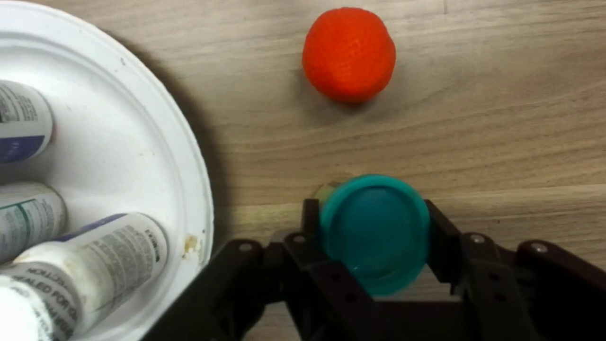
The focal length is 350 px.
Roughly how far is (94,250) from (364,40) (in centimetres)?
15.8

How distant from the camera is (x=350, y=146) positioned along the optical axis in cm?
20.1

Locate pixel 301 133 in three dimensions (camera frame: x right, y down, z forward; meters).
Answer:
(-0.002, -0.023, 0.202)

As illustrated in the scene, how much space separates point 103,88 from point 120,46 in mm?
33

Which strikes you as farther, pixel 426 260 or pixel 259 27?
pixel 259 27

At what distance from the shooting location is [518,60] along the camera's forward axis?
18.8cm

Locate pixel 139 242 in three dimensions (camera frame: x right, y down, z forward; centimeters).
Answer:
(-9.0, 3.8, 18.9)

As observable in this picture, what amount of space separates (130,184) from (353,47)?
6.04 inches

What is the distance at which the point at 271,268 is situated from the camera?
0.378 ft

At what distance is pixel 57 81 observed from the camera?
20.2 cm

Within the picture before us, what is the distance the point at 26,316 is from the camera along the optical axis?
0.439 ft

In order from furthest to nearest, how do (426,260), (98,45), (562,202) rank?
(562,202), (98,45), (426,260)

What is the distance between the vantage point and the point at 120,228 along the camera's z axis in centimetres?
18.7

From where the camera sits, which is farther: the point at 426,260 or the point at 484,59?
the point at 484,59

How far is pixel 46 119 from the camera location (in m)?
0.202

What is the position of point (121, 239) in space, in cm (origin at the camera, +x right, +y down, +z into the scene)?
(-9.5, 3.5, 18.0)

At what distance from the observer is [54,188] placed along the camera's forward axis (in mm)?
216

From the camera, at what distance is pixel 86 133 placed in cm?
20.8

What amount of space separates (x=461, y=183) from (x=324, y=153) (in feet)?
0.266

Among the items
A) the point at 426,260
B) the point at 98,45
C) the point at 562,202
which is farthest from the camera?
the point at 562,202

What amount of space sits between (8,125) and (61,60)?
44 millimetres

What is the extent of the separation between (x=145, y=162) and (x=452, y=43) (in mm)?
188
